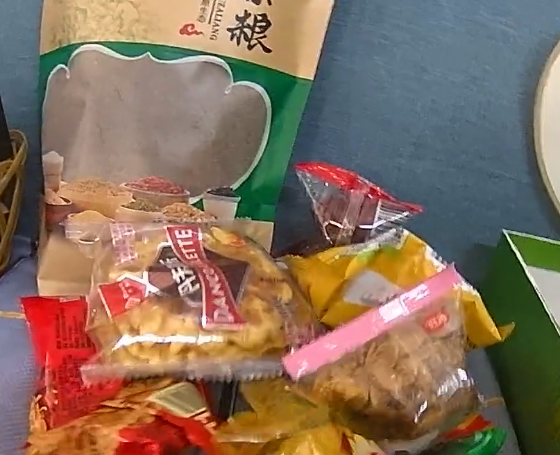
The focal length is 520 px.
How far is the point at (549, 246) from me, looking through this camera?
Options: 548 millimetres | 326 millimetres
326 millimetres
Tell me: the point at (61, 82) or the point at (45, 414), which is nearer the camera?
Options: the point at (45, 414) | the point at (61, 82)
the point at (45, 414)
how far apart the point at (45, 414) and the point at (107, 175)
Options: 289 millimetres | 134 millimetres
134 millimetres
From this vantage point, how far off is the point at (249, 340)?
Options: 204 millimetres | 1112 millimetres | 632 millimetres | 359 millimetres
204 millimetres
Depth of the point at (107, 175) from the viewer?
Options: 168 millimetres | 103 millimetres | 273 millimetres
273 millimetres
